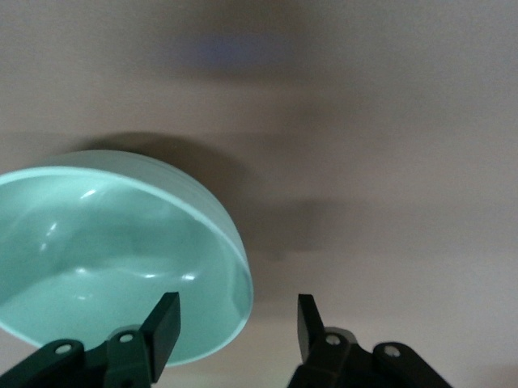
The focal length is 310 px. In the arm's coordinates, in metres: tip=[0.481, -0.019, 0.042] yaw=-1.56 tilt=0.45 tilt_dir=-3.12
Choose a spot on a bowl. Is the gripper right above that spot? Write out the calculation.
Bowl: pixel (107, 230)
Going straight down, the gripper lands at: (240, 309)
Gap right in the picture: about -0.076 m
Gap up in the picture: about 0.027 m
Picture right, in the arm's axes = (cos(yaw), sin(yaw)) = (cos(-1.56), sin(-1.56)) = (0.011, -1.000)
Picture up, in the arm's axes = (-sin(yaw), cos(yaw)) = (1.000, 0.011)
Move = gap right * picture right + gap up * picture up = -0.076 * (0.011, -1.000) + 0.027 * (1.000, 0.011) = (0.026, 0.076) m
Target = tip + move = (0.481, -0.019) + (0.026, 0.076) = (0.507, 0.057) m
Length of the move = sqrt(0.026^2 + 0.076^2) = 0.080 m
Lined up (within 0.02 m)? 0.080 >= 0.02, so no
